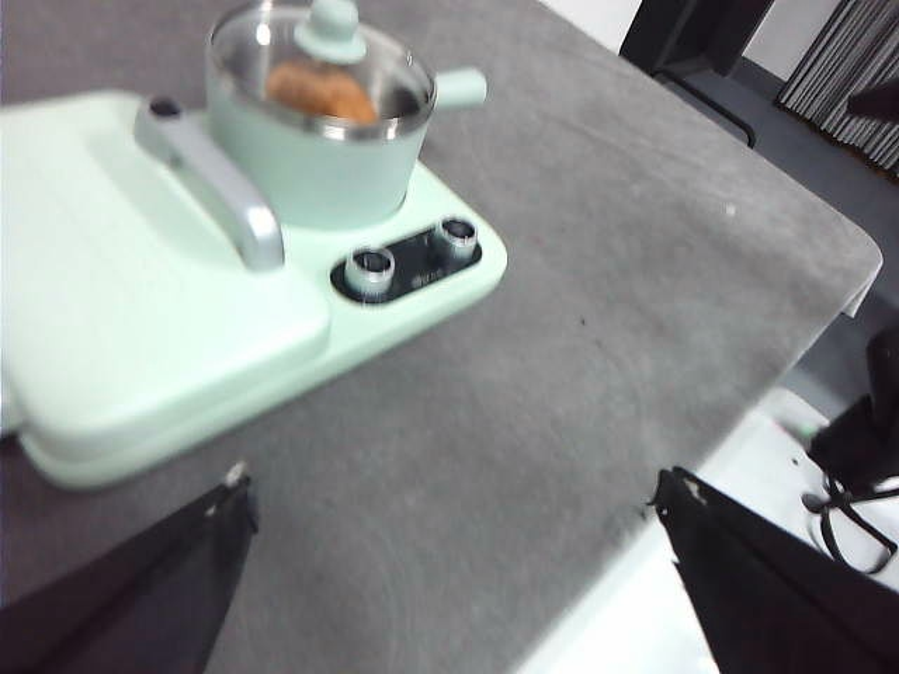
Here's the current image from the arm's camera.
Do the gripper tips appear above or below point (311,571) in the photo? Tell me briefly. In the photo, the gripper tips are above point (311,571).
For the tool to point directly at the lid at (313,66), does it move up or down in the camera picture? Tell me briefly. Camera frame says up.
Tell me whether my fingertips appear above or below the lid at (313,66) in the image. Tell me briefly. The fingertips appear below the lid at (313,66) in the image.
